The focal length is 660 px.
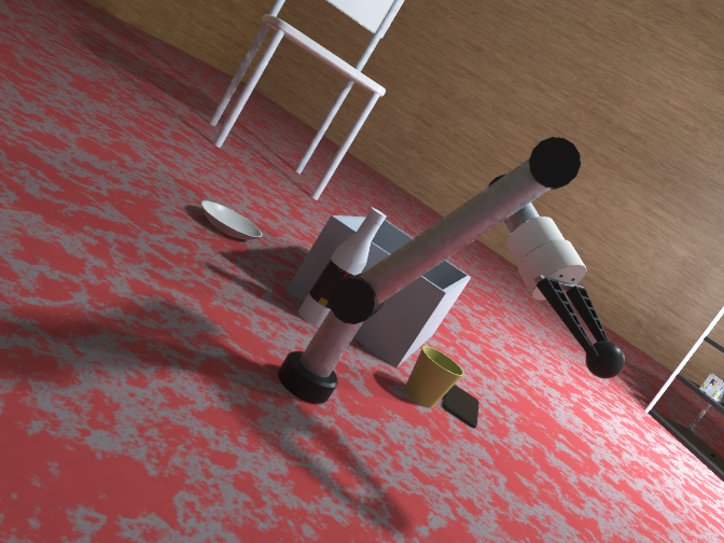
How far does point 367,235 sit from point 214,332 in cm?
34.4

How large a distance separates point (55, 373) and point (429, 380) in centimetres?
61.2

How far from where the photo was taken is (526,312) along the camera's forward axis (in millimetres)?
2823

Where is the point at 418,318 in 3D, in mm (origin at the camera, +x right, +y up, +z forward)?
(104, -86, 1204)

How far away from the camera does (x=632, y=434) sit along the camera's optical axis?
1.843 meters

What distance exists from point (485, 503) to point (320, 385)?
289 mm

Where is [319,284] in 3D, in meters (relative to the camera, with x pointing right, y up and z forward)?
(-0.075, -0.024, 1.175)

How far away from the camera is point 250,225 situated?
1464mm

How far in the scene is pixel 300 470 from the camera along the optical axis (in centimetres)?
73.6

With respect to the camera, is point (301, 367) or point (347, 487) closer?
point (347, 487)

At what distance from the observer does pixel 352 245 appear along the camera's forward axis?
115.6cm

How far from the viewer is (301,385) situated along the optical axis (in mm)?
885

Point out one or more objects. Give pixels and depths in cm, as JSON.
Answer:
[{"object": "cup", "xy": [432, 377], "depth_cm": 110.0}, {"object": "bowl", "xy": [231, 221], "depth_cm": 145.9}, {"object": "ball", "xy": [607, 360], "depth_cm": 80.1}, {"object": "phone", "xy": [461, 405], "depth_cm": 120.9}]

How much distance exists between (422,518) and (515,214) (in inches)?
16.86

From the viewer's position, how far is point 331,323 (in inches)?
34.90

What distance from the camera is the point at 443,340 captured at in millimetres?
1594

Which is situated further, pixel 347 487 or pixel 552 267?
pixel 552 267
